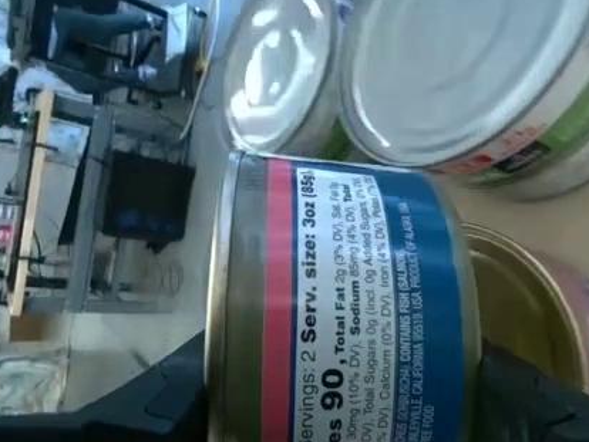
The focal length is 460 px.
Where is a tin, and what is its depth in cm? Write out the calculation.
Position in the image: (345, 323)
Edge pixels: (209, 326), (479, 337)
Apparent span = sqrt((479 - 209)**2 + (337 - 326)**2) = 270 px
True span ~ 4.4 cm
Distance from the camera = focal length * true span / apparent span = 460 * 4.4 / 270 = 7.5 cm
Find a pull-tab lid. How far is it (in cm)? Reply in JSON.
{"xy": [283, 34], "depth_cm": 19.2}
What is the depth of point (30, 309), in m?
2.630
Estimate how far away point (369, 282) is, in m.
0.074
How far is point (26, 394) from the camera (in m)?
3.760
